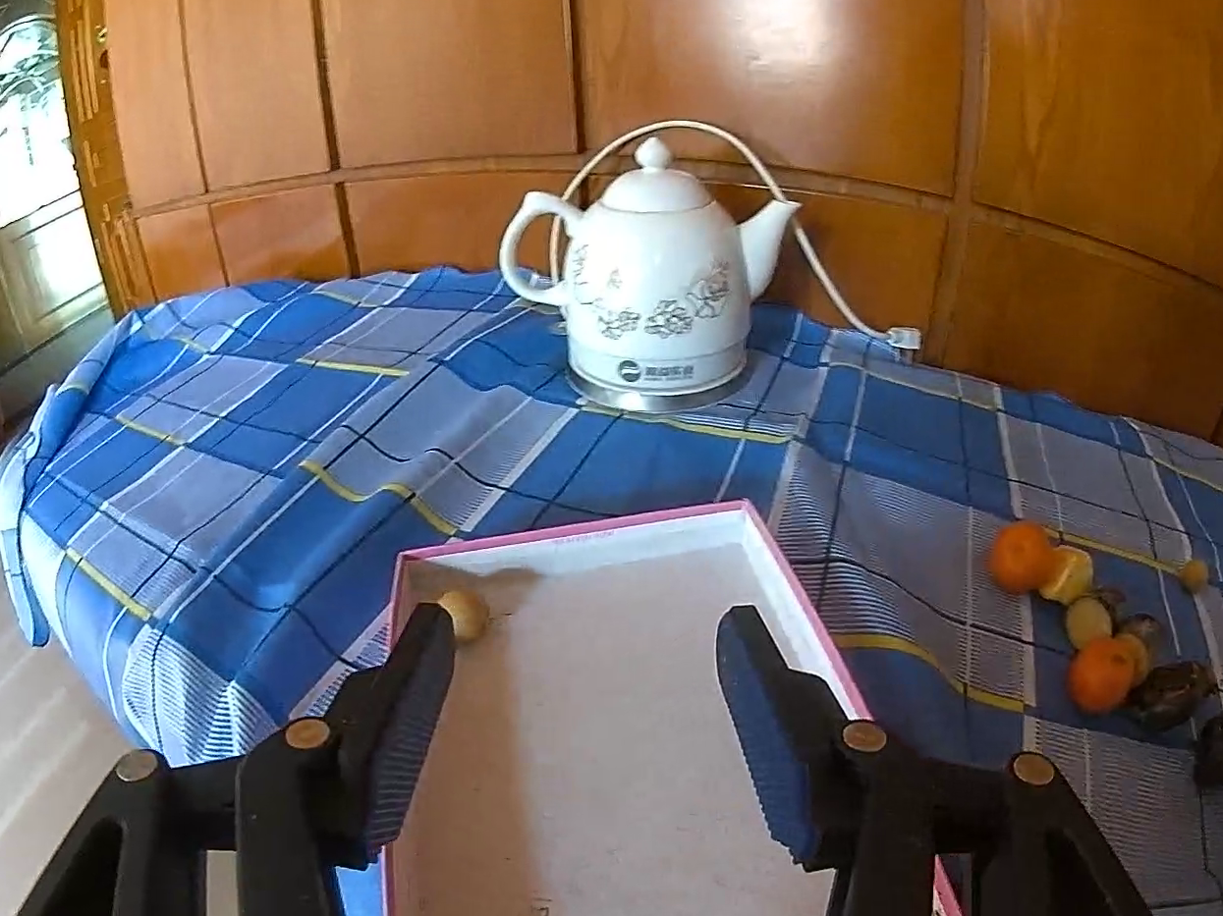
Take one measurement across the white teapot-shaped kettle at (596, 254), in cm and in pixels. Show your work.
Physical size ≈ 20.2 cm
Edges: (514, 216), (748, 326)
Size in the image = √((748 − 514)² + (326 − 216)²) = 259 px
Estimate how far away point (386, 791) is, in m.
0.072
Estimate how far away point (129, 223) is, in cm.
103.3
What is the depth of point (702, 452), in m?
0.409
